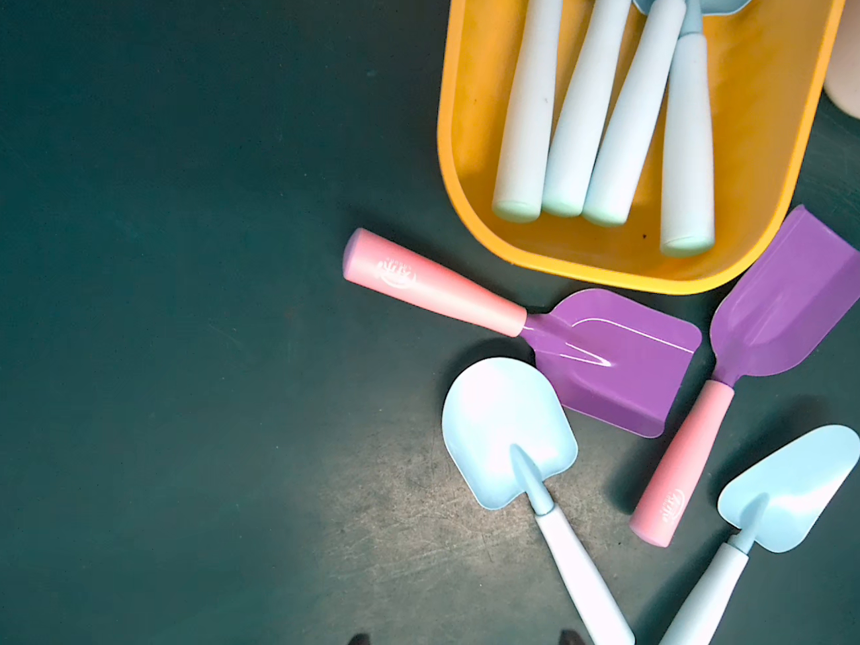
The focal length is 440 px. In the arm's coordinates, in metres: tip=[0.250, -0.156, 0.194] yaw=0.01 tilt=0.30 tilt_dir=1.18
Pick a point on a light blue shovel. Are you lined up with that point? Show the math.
Light blue shovel: pixel (505, 427)
Going straight down, the gripper lands at: (432, 399)
Offset right in the image ≈ 0.044 m
Offset up in the image ≈ -0.014 m
Image right, in the arm's axes = (cos(yaw), sin(yaw)) = (cos(0.01), sin(0.01)) = (1.000, 0.010)
Image up, in the arm's axes = (-sin(yaw), cos(yaw)) = (-0.010, 1.000)
Move = offset right × image right + offset up × image up = 0.044 × (1.000, 0.010) + (-0.014) × (-0.010, 1.000) = (0.044, -0.014) m
Target = tip + move = (0.250, -0.156) + (0.044, -0.014) = (0.294, -0.170) m
Length of the move = √(0.044² + (-0.014)²) = 0.046 m
Lined up (within 0.02 m)? 0.046 ≥ 0.02, so no
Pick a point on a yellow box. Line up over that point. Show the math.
Yellow box: pixel (771, 46)
Going straight down, the gripper lands at: (432, 399)
Offset right in the image ≈ 0.167 m
Offset up in the image ≈ 0.172 m
Image right, in the arm's axes = (cos(yaw), sin(yaw)) = (cos(0.01), sin(0.01)) = (1.000, 0.010)
Image up, in the arm's axes = (-sin(yaw), cos(yaw)) = (-0.010, 1.000)
Move = offset right × image right + offset up × image up = 0.167 × (1.000, 0.010) + 0.172 × (-0.010, 1.000) = (0.165, 0.174) m
Target = tip + move = (0.250, -0.156) + (0.165, 0.174) = (0.415, 0.018) m
Length of the move = √(0.165² + 0.174²) = 0.240 m
Already lined up (within 0.02 m)? 0.240 ≥ 0.02, so no
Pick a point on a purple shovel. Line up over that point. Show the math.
Purple shovel: pixel (810, 278)
Going straight down, the gripper lands at: (432, 399)
Offset right in the image ≈ 0.231 m
Offset up in the image ≈ 0.068 m
Image right, in the arm's axes = (cos(yaw), sin(yaw)) = (cos(0.01), sin(0.01)) = (1.000, 0.010)
Image up, in the arm's axes = (-sin(yaw), cos(yaw)) = (-0.010, 1.000)
Move = offset right × image right + offset up × image up = 0.231 × (1.000, 0.010) + 0.068 × (-0.010, 1.000) = (0.230, 0.070) m
Target = tip + move = (0.250, -0.156) + (0.230, 0.070) = (0.480, -0.086) m
Length of the move = √(0.230² + 0.070²) = 0.240 m
Already lined up (within 0.02 m)? 0.240 ≥ 0.02, so no
